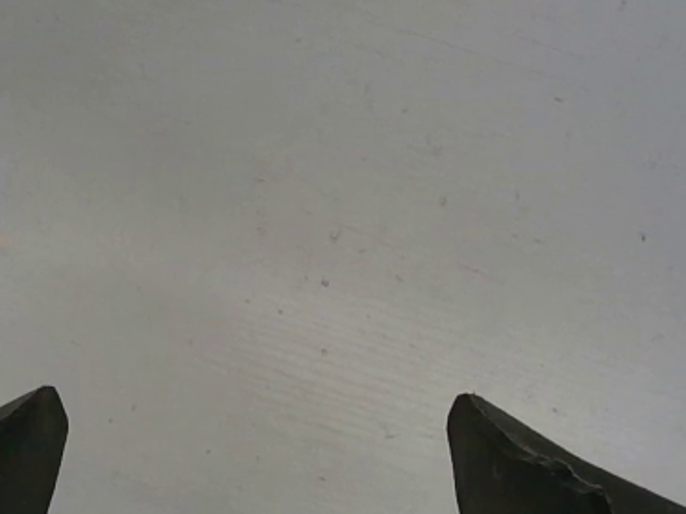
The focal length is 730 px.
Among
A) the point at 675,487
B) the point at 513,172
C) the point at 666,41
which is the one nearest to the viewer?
the point at 675,487

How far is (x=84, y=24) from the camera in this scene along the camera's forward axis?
12.87 inches

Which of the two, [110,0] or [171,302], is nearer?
[171,302]

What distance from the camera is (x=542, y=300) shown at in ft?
0.975

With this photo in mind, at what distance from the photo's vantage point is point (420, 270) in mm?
299

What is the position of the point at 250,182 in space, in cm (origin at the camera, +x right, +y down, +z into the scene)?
(-3.9, -3.1, 30.8)

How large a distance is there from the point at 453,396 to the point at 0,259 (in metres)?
0.194

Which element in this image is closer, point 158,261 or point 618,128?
point 158,261

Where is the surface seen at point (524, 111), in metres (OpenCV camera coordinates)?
(0.076, -0.061, 0.322)

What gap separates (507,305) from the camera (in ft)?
0.970

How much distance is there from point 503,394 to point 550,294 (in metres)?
0.045

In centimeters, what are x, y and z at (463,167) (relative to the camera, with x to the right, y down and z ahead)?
(5.0, -3.7, 31.3)

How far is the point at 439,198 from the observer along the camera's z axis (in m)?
0.308

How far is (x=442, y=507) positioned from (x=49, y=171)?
21.3cm

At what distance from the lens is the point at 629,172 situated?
31.5 centimetres

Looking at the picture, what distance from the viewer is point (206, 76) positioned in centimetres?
32.2

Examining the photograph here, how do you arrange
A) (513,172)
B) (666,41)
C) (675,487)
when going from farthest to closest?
(666,41) > (513,172) > (675,487)

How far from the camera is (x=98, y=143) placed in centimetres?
31.0

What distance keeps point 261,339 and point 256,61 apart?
4.87 inches

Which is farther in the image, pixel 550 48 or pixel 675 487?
pixel 550 48

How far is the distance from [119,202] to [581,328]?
196 millimetres

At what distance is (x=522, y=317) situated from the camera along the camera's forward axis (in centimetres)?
29.5

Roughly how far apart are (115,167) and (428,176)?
13.2cm
